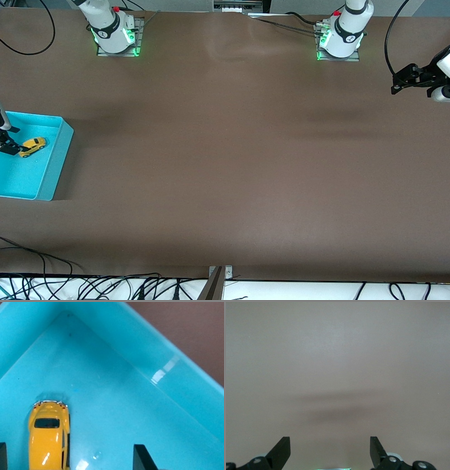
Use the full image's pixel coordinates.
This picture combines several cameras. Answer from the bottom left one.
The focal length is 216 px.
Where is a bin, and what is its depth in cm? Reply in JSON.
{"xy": [6, 341], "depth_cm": 20.8}
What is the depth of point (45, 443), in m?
0.227
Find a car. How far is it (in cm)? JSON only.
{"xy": [48, 449], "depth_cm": 22.6}
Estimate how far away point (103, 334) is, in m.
0.254
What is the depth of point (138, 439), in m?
0.261
